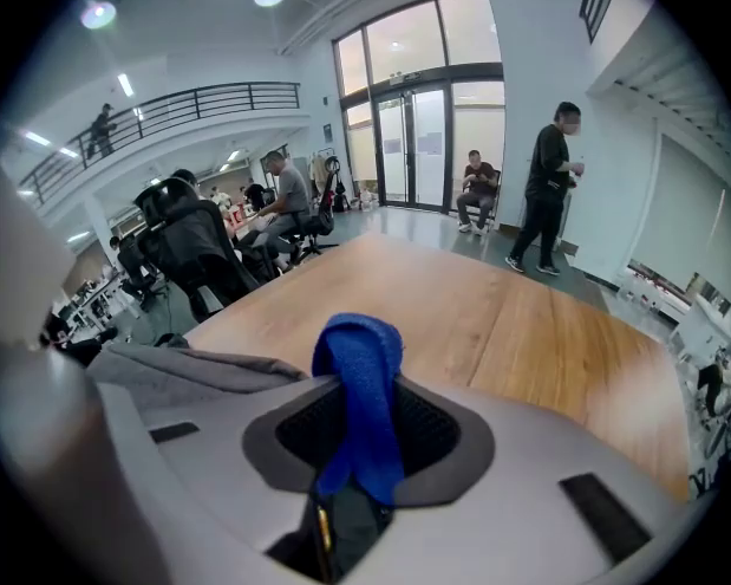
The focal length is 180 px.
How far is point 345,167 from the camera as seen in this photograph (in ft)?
12.452

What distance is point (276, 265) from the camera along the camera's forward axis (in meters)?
1.467

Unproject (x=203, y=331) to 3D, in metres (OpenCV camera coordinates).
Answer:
(-0.358, 0.089, 0.313)

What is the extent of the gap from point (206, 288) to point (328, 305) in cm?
84.3

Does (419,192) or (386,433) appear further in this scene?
(419,192)

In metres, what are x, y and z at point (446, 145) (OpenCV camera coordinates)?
(1.437, -2.577, 2.420)

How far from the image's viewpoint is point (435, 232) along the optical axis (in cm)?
254.1

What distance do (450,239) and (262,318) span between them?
2561 millimetres

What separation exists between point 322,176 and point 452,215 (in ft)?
10.458

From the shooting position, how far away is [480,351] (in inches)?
9.14

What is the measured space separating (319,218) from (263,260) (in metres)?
0.999

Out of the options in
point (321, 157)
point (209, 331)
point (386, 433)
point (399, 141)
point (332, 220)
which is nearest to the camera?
point (386, 433)

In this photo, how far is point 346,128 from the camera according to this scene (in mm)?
3324

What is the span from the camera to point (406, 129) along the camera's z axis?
8.729ft

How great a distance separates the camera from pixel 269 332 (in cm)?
30.2

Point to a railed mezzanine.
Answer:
(190,108)

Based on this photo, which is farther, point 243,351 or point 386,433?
point 243,351

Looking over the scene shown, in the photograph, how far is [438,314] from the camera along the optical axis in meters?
0.299
